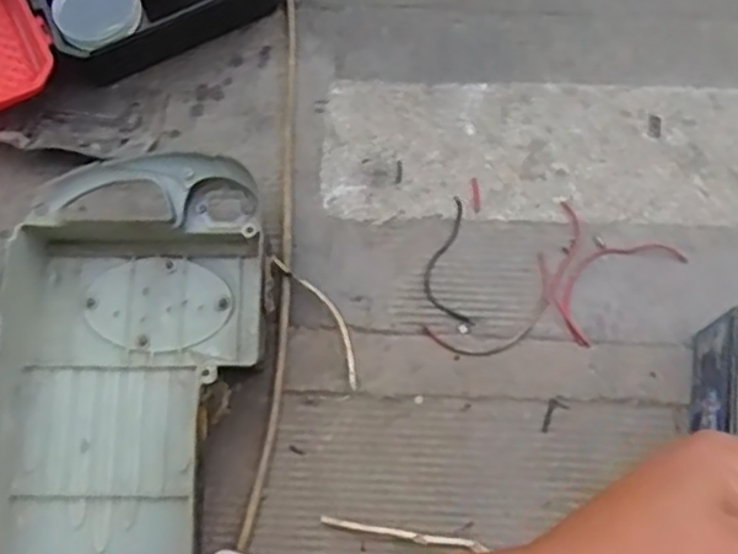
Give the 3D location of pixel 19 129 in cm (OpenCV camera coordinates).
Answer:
(-34.9, -14.7, 79.7)

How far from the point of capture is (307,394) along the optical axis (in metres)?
0.727

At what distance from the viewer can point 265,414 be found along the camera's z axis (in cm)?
71.4

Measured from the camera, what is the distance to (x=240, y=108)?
2.674 ft

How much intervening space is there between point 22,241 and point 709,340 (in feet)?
1.941

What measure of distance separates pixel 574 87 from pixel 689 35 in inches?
5.61

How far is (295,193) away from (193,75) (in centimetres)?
17.1

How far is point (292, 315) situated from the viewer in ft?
2.432

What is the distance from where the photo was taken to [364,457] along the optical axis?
714 mm

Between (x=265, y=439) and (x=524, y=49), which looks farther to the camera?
(x=524, y=49)

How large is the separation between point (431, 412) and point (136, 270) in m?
0.293

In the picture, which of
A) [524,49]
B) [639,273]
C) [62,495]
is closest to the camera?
[62,495]

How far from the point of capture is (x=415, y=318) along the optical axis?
0.746 metres

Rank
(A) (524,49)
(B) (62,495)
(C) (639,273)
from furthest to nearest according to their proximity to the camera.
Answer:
(A) (524,49)
(C) (639,273)
(B) (62,495)

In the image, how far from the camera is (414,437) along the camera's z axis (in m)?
0.718

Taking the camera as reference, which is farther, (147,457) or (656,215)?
(656,215)

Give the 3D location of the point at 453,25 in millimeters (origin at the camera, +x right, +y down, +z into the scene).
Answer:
(89, -265, 842)

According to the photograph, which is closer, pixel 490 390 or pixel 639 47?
pixel 490 390

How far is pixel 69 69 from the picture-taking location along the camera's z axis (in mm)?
780

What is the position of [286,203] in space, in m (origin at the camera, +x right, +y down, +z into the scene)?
(-0.079, -0.072, 0.779)

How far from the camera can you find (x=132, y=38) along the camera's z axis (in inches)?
30.21

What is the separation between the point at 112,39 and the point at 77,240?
0.662 ft

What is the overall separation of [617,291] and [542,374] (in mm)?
105
